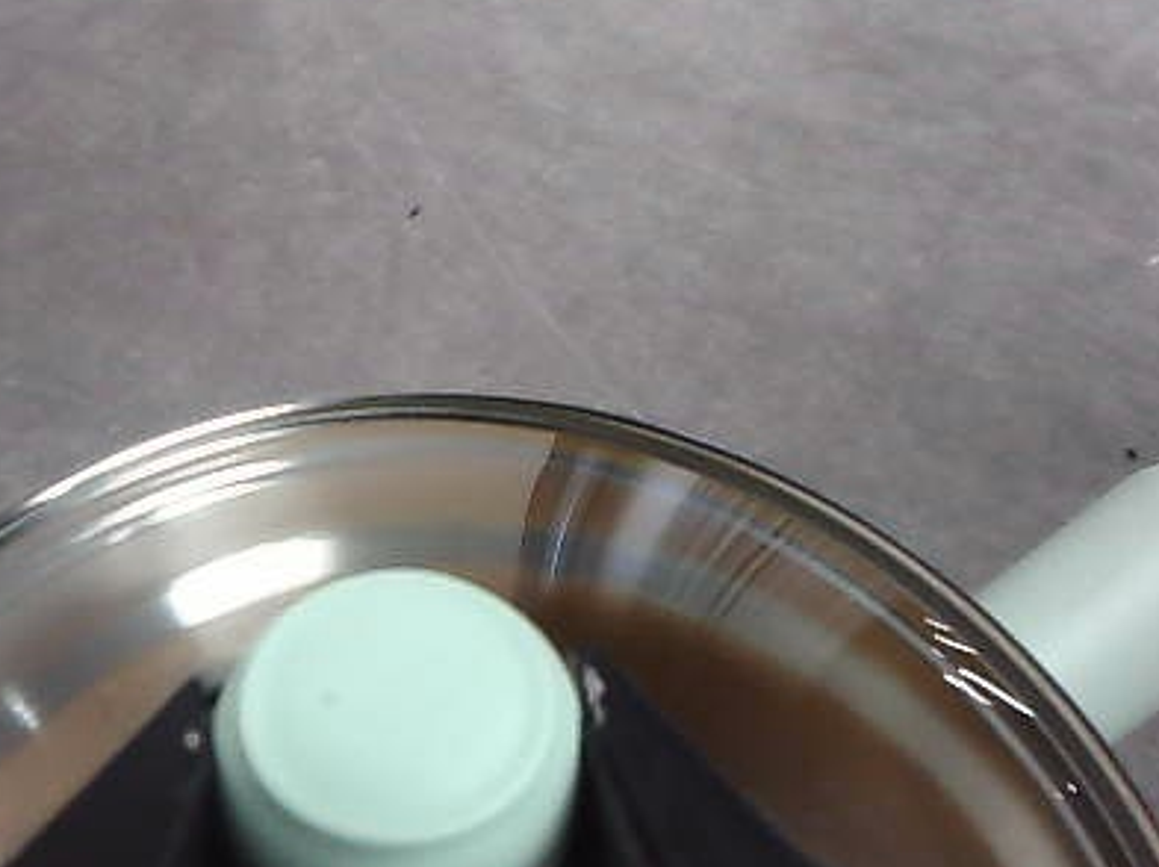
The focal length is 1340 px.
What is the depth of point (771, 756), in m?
0.160
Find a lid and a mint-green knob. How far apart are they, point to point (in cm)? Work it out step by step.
Lid: pixel (839, 682), depth: about 16.0 cm
Mint-green knob: pixel (399, 721), depth: about 9.9 cm
Offset in the image plane: about 5.3 cm
Depth offset = 16.0 - 9.9 = 6.1 cm
Total distance = sqrt(offset in the image plane^2 + depth offset^2) = sqrt(5.3^2 + 6.1^2) = 8.1 cm
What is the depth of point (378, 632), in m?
0.105
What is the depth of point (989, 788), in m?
0.149
